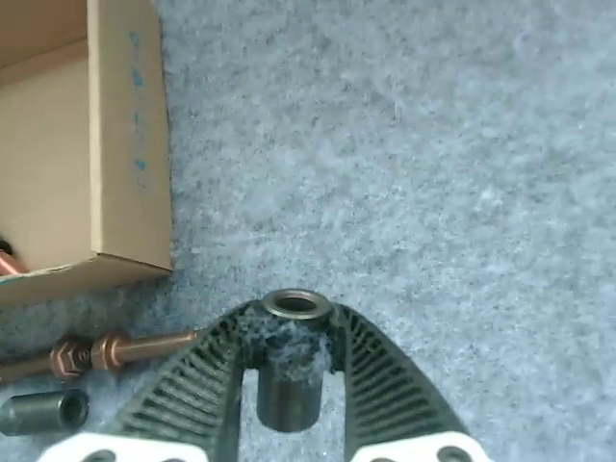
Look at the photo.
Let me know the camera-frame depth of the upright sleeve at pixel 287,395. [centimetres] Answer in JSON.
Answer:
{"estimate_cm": 10.8}
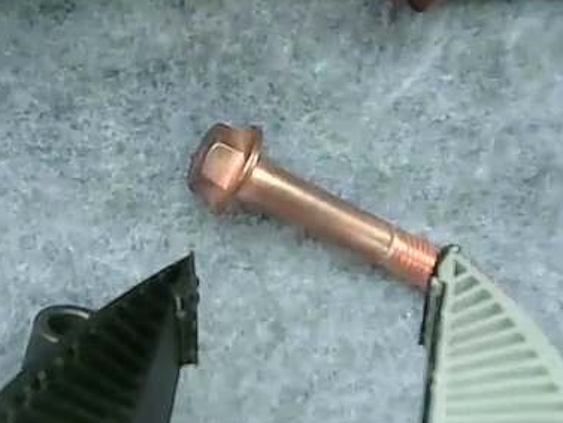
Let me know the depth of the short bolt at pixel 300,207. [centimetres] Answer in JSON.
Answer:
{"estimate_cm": 14.7}
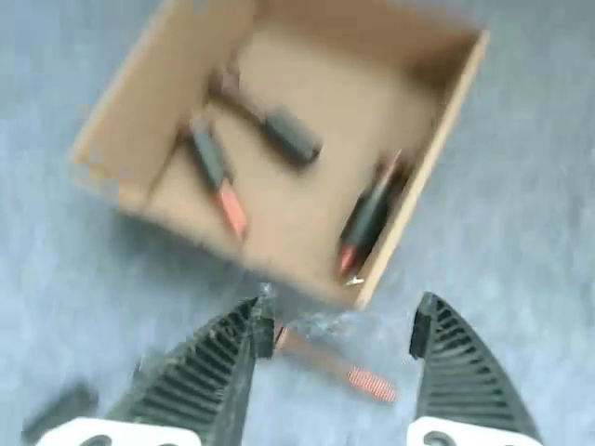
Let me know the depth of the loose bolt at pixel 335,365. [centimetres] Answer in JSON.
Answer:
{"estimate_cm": 21.5}
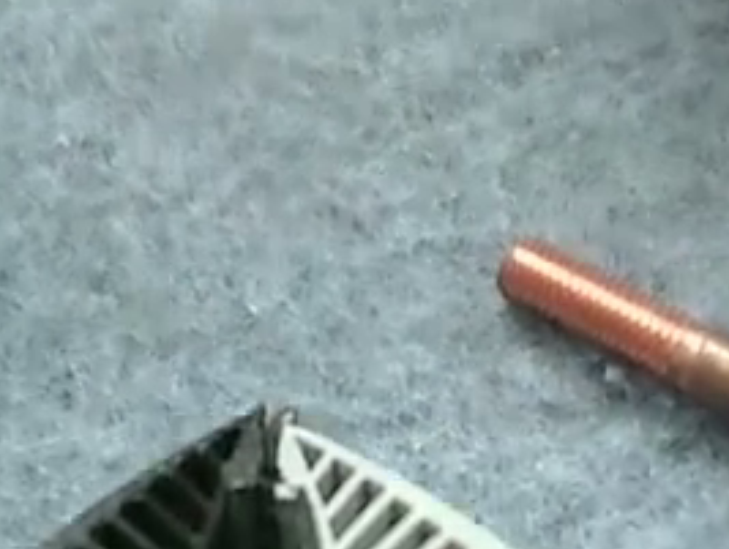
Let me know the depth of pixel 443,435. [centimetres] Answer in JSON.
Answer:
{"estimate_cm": 17.4}
